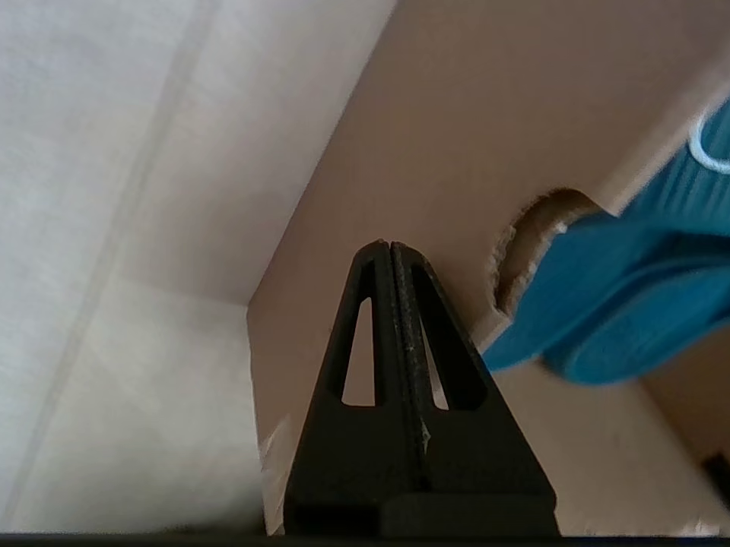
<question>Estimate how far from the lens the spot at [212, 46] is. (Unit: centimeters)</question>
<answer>17.7 cm</answer>
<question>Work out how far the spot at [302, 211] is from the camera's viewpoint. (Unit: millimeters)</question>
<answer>227 mm</answer>
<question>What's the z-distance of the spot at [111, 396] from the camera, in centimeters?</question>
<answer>29.3 cm</answer>
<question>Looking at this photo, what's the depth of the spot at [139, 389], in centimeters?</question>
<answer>29.5 cm</answer>
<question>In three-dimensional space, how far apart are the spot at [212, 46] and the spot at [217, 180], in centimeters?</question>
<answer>5.6 cm</answer>
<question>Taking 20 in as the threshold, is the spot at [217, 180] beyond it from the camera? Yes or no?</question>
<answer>no</answer>
